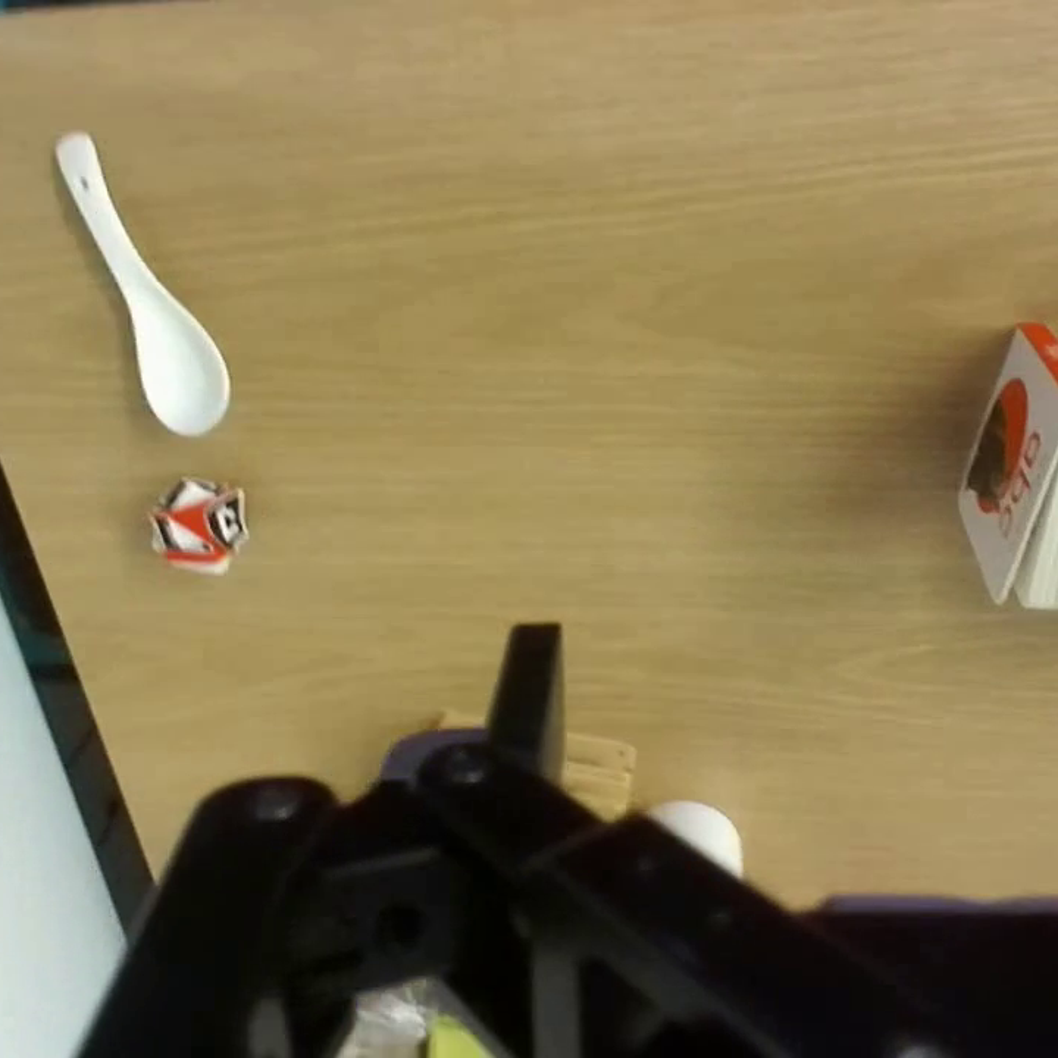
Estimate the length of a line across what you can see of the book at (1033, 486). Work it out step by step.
Physical size ~ 12.4 cm
Endpoints: (1027, 609), (1042, 325)
Size in the image = sqrt((1042 - 1027)**2 + (609 - 325)**2) = 284 px
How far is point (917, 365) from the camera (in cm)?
49.2
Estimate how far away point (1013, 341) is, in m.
0.479
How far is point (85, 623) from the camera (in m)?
0.619
